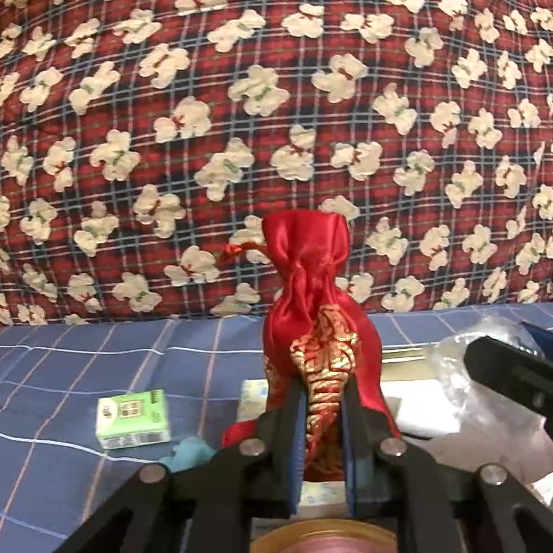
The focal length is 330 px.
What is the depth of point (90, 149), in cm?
32.2
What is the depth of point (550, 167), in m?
0.510
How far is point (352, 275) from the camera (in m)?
0.513
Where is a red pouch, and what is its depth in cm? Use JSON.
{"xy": [319, 335], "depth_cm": 11.6}
